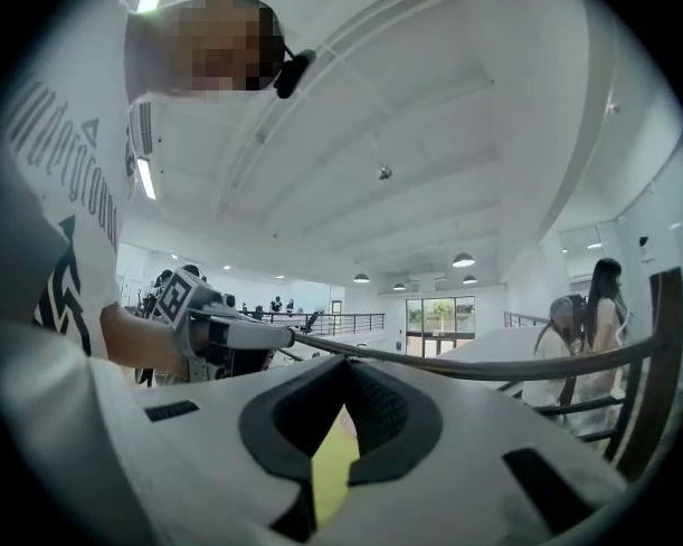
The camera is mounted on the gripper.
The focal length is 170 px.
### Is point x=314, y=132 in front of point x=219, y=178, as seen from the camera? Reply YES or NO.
YES

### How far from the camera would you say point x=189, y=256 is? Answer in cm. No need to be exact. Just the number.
376

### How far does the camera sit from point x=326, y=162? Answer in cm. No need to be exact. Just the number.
277

